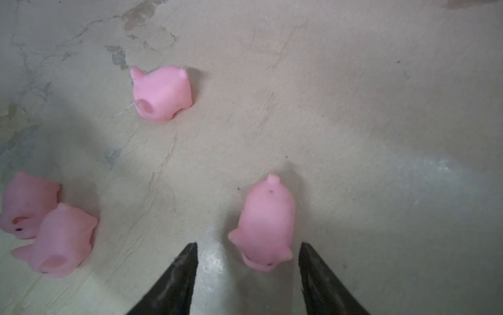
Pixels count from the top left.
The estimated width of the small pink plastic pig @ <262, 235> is 1.4 inches.
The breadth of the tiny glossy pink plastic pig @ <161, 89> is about 1.6 inches.
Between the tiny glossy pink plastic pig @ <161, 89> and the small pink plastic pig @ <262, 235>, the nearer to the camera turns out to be the small pink plastic pig.
